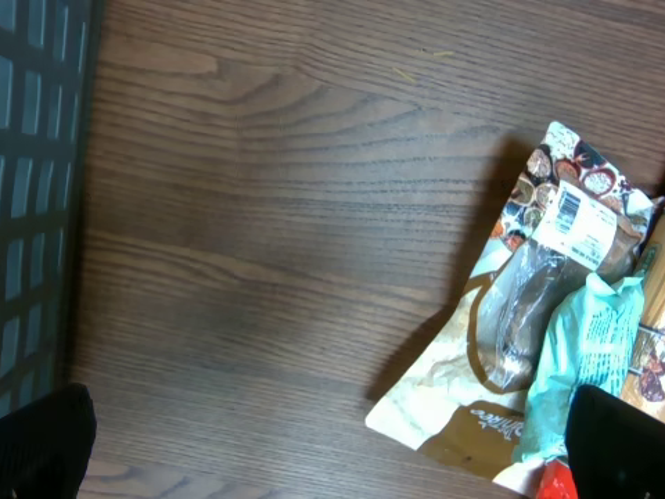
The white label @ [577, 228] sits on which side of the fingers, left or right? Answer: right
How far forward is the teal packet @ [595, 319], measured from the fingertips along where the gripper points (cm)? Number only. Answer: 14.8
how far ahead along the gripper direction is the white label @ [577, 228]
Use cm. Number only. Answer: 17.7
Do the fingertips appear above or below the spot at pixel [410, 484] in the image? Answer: above
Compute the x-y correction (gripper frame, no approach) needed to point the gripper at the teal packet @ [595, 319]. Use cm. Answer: 15.9 to the right, then 7.9 down
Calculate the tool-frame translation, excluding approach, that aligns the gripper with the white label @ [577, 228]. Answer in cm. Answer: 15.1 to the right, then 3.4 down
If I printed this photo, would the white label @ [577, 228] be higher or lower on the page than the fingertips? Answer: higher
